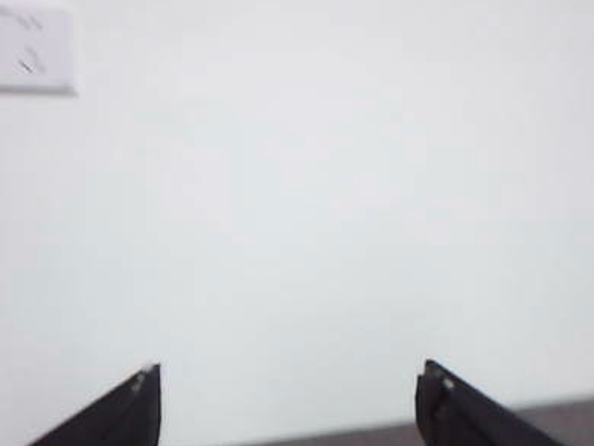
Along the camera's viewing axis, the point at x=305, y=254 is 916 mm out.
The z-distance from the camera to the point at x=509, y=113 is 972 mm.
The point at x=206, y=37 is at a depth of 808 mm.
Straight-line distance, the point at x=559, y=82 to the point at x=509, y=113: 89 mm.
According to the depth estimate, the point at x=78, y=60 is 767 mm from the camera.
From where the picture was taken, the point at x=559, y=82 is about 988 mm away.
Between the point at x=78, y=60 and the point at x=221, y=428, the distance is 511 mm.
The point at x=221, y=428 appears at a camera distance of 939 mm.
